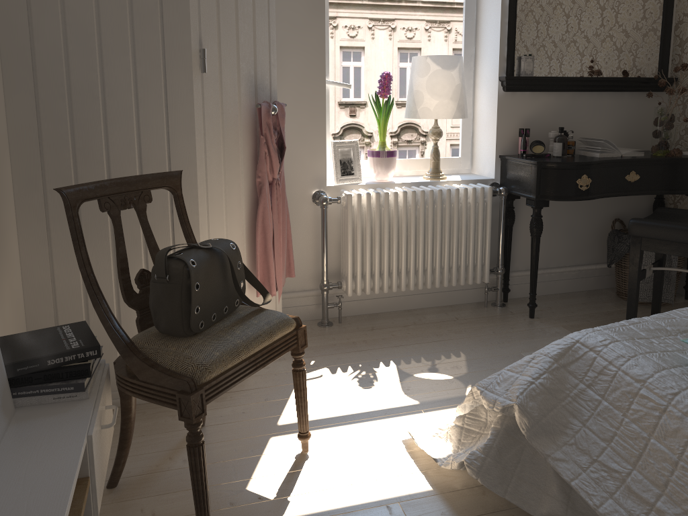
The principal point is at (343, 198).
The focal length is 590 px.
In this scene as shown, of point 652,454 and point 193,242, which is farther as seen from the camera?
point 193,242

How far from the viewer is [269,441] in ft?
6.50

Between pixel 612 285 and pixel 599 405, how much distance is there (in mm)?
2333

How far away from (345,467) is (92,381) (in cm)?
83

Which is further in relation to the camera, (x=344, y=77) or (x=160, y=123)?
(x=344, y=77)

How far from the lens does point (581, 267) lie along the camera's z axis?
11.4 feet

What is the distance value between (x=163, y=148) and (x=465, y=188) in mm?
1561

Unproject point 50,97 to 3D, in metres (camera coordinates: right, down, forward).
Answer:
(-0.99, -0.34, 2.00)

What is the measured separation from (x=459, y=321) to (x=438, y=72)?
128 cm

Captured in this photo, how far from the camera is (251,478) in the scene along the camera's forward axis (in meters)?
1.78

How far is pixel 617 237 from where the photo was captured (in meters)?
3.29

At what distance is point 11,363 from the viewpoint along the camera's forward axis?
132 centimetres

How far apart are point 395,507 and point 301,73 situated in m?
1.93

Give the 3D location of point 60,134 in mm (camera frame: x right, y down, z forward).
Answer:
(-966, -217, 2023)

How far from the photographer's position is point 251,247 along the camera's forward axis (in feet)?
8.16

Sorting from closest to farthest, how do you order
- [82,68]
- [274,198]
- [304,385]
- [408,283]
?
1. [304,385]
2. [82,68]
3. [274,198]
4. [408,283]

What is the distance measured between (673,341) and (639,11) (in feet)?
7.95

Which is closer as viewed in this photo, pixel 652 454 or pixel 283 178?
pixel 652 454

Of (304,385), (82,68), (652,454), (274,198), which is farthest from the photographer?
(274,198)

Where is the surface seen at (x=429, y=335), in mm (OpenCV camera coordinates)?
(413, 662, 2860)

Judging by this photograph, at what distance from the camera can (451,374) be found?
246cm

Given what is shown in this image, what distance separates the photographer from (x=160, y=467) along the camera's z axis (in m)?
1.84

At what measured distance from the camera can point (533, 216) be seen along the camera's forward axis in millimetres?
2990
